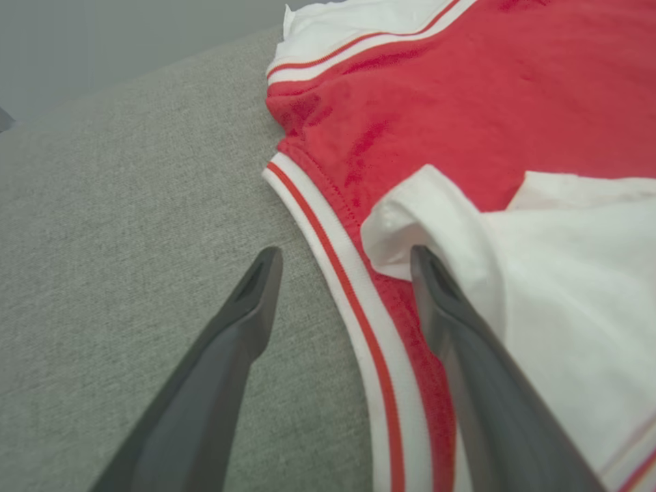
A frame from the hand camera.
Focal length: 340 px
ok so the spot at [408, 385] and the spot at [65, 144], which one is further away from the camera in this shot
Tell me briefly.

The spot at [65, 144] is the more distant one.

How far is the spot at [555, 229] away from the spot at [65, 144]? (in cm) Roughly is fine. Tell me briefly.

Around 27 cm.

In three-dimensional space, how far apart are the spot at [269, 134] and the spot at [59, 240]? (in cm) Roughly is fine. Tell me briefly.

roughly 12 cm

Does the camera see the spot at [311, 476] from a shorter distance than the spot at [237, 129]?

yes

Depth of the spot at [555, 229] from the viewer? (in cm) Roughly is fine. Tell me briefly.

11 cm or so.

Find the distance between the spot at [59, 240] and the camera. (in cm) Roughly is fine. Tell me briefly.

Depth: 16 cm.

